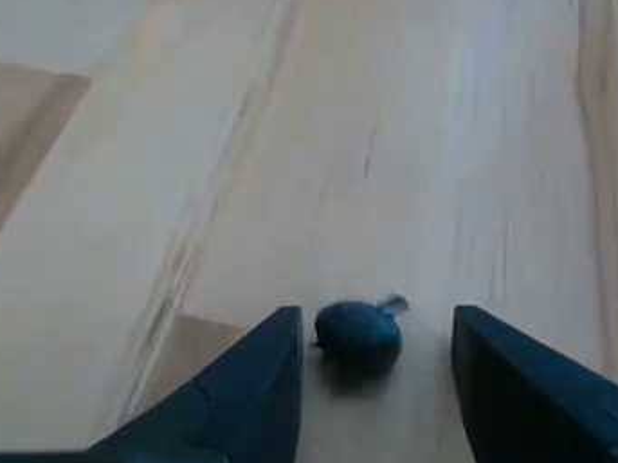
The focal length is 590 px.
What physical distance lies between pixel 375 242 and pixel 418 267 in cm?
1.1

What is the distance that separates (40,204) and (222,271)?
44 millimetres

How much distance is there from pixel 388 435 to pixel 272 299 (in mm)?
34

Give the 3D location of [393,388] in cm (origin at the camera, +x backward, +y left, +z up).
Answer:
(-10.7, -1.6, -2.9)

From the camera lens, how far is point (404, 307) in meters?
0.115

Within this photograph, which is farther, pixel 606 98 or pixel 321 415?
pixel 606 98

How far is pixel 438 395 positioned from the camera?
0.106 meters

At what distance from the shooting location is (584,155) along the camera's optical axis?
0.446ft

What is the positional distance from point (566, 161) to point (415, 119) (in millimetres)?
37

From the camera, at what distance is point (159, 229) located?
0.126 m

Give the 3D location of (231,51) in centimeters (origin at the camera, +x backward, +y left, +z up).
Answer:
(-15.6, 2.0, 4.8)

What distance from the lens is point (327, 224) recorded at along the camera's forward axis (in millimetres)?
126

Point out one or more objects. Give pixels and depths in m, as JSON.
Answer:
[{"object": "small dark berry", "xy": [359, 334], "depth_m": 0.103}]

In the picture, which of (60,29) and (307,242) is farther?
(60,29)

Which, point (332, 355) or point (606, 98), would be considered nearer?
point (332, 355)

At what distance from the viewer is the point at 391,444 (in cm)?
10.1

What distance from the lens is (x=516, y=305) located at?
4.54 inches

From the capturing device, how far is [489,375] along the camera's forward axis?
8.6 cm
